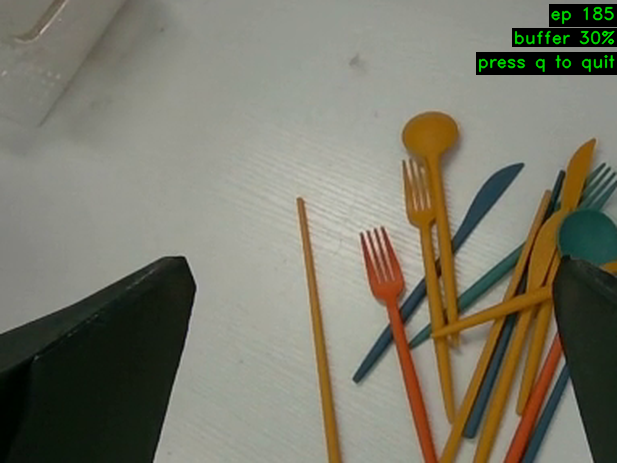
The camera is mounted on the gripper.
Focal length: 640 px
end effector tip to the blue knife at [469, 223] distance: 29.3 cm
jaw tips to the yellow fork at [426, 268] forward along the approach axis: 15.1 cm
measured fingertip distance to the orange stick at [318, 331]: 28.7 cm
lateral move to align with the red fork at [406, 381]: 2.3 cm to the right
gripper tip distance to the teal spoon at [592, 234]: 29.2 cm
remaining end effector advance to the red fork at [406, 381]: 8.4 cm
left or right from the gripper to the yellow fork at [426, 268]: right
